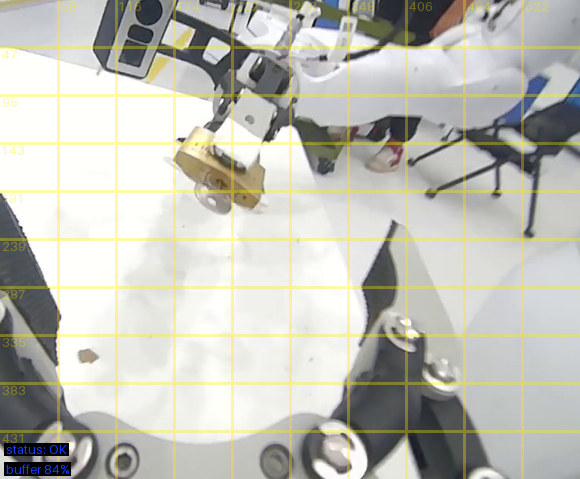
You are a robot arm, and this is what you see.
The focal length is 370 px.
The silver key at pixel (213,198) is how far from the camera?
17.4 cm
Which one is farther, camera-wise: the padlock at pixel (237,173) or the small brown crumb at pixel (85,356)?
the small brown crumb
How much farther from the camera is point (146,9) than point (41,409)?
14.3 cm
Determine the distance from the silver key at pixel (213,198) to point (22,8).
396.6 cm
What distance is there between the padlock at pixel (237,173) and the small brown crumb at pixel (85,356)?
17.4 cm
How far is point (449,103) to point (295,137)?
28.4 cm
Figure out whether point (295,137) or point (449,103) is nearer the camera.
point (449,103)
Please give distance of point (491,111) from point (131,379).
51.7 cm
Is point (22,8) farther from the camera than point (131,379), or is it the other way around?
point (22,8)
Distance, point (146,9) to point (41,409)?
23.0 cm
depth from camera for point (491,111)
50.3 cm
